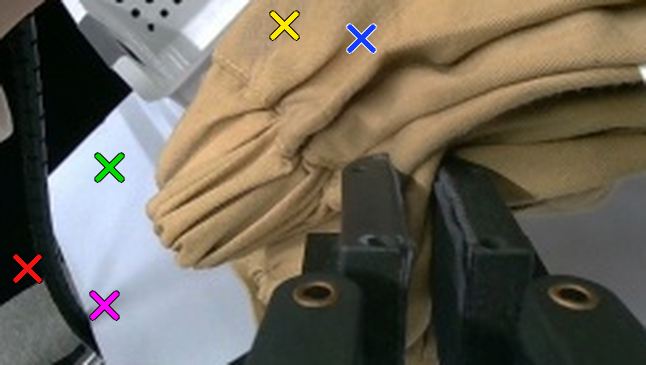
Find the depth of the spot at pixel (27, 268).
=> 1290 mm.
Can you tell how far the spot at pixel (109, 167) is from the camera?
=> 419 mm.
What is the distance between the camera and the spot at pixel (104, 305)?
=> 348 mm.
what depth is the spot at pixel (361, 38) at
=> 106 mm.
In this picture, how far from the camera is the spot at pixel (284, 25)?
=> 122 mm.
